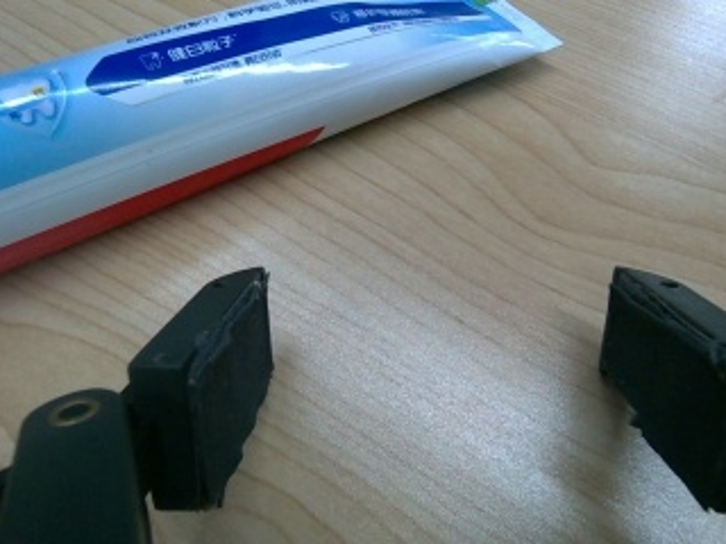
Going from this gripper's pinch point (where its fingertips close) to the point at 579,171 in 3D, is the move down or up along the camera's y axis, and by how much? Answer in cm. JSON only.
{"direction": "up", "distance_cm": 3.3}

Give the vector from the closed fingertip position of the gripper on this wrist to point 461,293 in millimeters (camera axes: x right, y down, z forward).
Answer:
(7, -1, 1)

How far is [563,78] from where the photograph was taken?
5.74 inches

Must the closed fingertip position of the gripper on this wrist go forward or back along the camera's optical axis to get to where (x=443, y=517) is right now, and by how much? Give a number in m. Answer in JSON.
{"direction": "back", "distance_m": 0.021}

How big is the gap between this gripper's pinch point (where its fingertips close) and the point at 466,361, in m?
0.02

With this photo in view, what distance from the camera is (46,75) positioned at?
0.11 metres

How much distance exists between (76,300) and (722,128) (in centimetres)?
17.5

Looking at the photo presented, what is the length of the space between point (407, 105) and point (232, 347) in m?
0.09

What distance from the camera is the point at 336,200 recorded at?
128 mm

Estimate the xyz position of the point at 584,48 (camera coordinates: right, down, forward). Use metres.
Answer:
(0.070, -0.071, 0.152)

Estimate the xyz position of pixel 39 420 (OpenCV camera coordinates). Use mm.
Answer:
(-37, 17, 59)

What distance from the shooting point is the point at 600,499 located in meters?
0.09

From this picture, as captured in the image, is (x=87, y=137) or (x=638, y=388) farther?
(x=87, y=137)

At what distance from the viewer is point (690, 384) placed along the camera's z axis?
6.4cm

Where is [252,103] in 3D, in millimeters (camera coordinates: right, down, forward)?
(-25, -39, 116)

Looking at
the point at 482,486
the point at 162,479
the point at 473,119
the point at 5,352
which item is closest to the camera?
the point at 162,479

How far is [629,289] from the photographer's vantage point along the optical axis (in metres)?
0.08

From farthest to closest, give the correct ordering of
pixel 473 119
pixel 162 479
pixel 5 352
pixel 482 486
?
1. pixel 473 119
2. pixel 5 352
3. pixel 482 486
4. pixel 162 479

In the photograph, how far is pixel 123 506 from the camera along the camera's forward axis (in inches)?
1.86

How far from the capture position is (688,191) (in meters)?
0.12

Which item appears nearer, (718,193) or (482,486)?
(482,486)

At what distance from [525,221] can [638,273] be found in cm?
4.2

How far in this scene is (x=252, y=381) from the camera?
82 mm

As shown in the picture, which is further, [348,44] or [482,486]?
[348,44]

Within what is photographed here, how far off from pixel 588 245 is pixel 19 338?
133mm

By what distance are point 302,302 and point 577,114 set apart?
0.312ft

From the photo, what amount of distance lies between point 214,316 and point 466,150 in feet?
0.29
